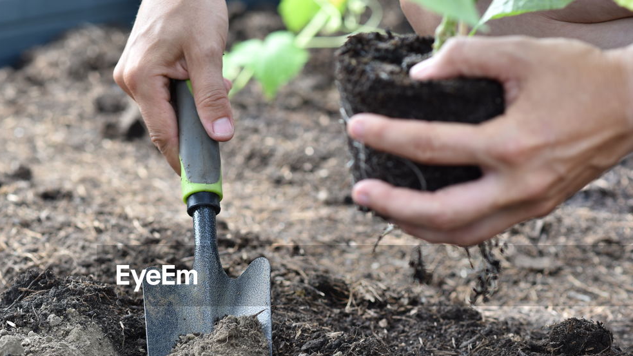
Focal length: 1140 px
Any idea how wide the green rubber grip at column 194, row 147 is? Answer: About 2.7 cm
If I'm looking through this camera, how far away is the green rubber grip at column 194, row 147? Answer: About 77.9 cm
